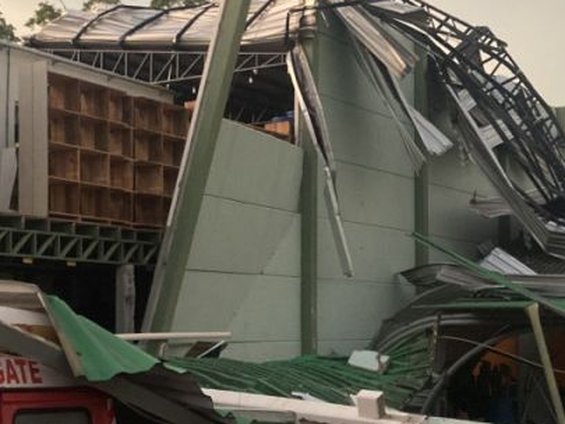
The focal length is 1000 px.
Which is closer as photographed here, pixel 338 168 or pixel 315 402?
pixel 315 402

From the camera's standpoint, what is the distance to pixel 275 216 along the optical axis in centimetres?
1535

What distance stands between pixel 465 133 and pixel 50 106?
855 centimetres

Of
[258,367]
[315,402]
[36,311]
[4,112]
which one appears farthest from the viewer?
[4,112]

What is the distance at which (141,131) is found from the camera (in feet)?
46.1

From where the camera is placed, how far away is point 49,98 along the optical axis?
1256 centimetres

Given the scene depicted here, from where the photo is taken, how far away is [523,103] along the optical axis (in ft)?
63.7

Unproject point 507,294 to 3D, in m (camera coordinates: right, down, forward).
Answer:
(3.38, 1.26, 15.35)

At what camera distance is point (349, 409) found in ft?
25.2

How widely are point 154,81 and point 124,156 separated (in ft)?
11.5

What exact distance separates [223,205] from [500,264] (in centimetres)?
703

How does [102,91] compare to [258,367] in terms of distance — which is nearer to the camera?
[258,367]

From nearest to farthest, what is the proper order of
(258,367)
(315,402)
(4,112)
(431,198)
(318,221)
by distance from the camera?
(315,402)
(258,367)
(4,112)
(318,221)
(431,198)

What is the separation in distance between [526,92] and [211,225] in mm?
8441

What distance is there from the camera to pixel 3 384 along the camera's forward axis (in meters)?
4.36

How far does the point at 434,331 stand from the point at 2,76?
718 centimetres

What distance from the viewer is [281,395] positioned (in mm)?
9294

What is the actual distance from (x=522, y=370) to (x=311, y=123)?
220 inches

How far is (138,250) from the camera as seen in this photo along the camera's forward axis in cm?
1392

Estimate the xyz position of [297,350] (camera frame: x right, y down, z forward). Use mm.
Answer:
(241, 2221, 15942)

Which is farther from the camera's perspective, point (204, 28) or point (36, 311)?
point (204, 28)

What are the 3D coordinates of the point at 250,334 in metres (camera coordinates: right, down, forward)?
(-0.48, 1.82, 14.80)

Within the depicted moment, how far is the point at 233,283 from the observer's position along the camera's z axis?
1452cm
